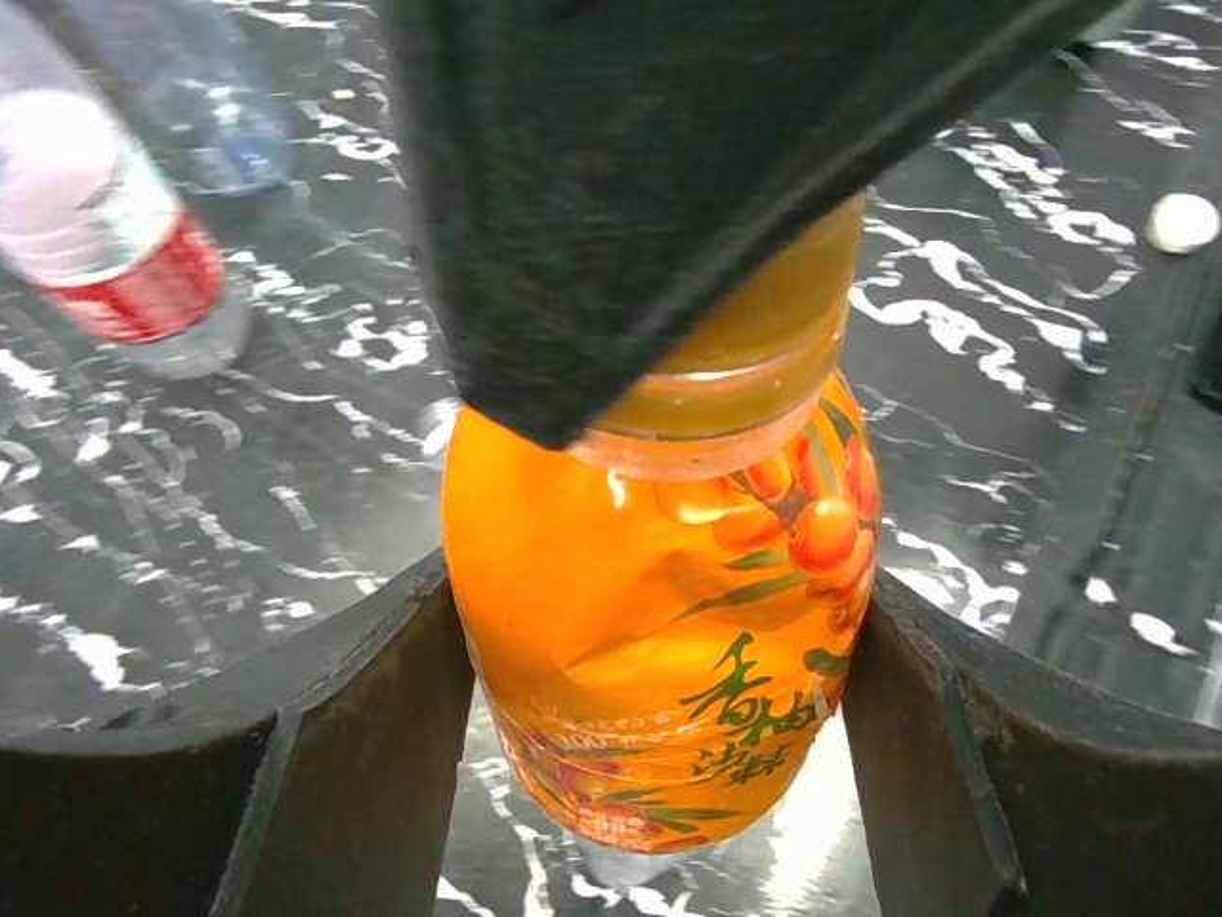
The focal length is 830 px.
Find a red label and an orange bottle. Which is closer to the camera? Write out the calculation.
Red label: at (157, 297), depth ≈ 33.6 cm
Orange bottle: at (663, 549), depth ≈ 9.5 cm
Compare the depths: 9.5 < 33.6
Closer to the camera: orange bottle
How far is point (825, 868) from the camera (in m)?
0.34
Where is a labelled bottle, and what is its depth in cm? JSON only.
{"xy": [0, 128], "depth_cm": 25.8}
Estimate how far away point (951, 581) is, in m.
0.39
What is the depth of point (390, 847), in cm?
10.0
